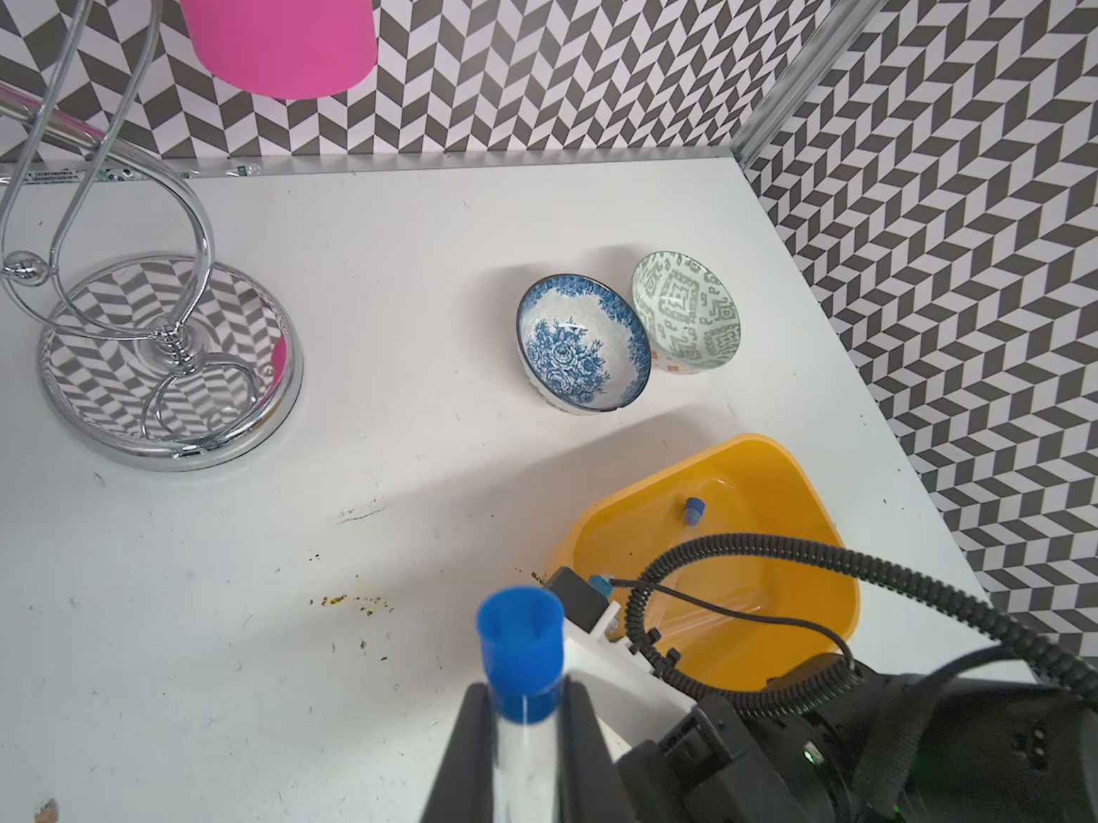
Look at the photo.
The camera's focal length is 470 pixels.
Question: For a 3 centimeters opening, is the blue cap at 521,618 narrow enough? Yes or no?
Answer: Yes.

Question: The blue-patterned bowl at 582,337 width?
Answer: 10.9 centimeters.

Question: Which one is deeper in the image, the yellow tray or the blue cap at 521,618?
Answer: The yellow tray.

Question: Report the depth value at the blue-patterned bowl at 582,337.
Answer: 44.2 centimeters.

